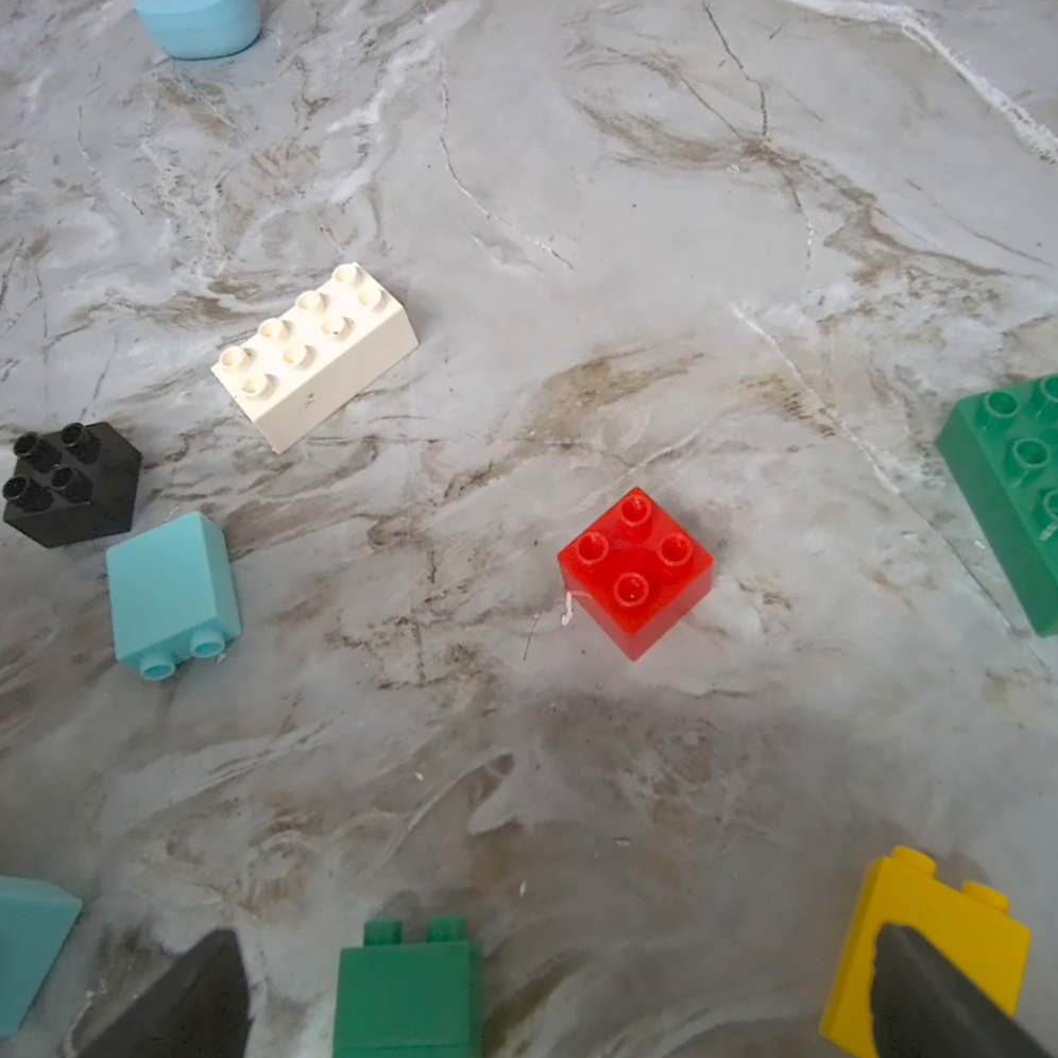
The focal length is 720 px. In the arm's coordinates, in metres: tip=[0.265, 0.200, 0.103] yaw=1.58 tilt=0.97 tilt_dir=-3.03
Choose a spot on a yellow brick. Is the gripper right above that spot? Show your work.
Yellow brick: pixel (963, 920)
Where the gripper would land: (622, 974)
Error right in the image ≈ 0.076 m
Error up in the image ≈ 0.009 m
Image right, in the arm's axes = (cos(yaw), sin(yaw)) = (cos(1.58), sin(1.58)) = (-0.009, 1.000)
Image up, in the arm's axes = (-sin(yaw), cos(yaw)) = (-1.000, -0.009)
Move = error right * image right + error up * image up = 0.076 * (-0.009, 1.000) + 0.009 * (-1.000, -0.009) = (-0.010, 0.076) m
Target = tip + move = (0.265, 0.200) + (-0.010, 0.076) = (0.255, 0.276) m
Length of the move = sqrt((-0.010)^2 + 0.076^2) = 0.077 m
Lined up (within 0.02 m)? 0.077 >= 0.02, so no
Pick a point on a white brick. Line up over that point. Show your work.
White brick: pixel (319, 354)
Where the gripper would land: (622, 974)
Error right in the image ≈ -0.096 m
Error up in the image ≈ 0.175 m
Image right, in the arm's axes = (cos(yaw), sin(yaw)) = (cos(1.58), sin(1.58)) = (-0.009, 1.000)
Image up, in the arm's axes = (-sin(yaw), cos(yaw)) = (-1.000, -0.009)
Move = error right * image right + error up * image up = -0.096 * (-0.009, 1.000) + 0.175 * (-1.000, -0.009) = (-0.174, -0.098) m
Target = tip + move = (0.265, 0.200) + (-0.174, -0.098) = (0.091, 0.102) m
Length of the move = sqrt((-0.174)^2 + (-0.098)^2) = 0.200 m
Lined up before moving (within 0.02 m)? 0.200 >= 0.02, so no
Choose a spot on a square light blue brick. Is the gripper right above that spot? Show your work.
Square light blue brick: pixel (170, 570)
Where the gripper would land: (622, 974)
Error right in the image ≈ -0.134 m
Error up in the image ≈ 0.101 m
Image right, in the arm's axes = (cos(yaw), sin(yaw)) = (cos(1.58), sin(1.58)) = (-0.009, 1.000)
Image up, in the arm's axes = (-sin(yaw), cos(yaw)) = (-1.000, -0.009)
Move = error right * image right + error up * image up = -0.134 * (-0.009, 1.000) + 0.101 * (-1.000, -0.009) = (-0.100, -0.135) m
Target = tip + move = (0.265, 0.200) + (-0.100, -0.135) = (0.165, 0.065) m
Length of the move = sqrt((-0.100)^2 + (-0.135)^2) = 0.168 m
Lined up (within 0.02 m)? 0.168 >= 0.02, so no
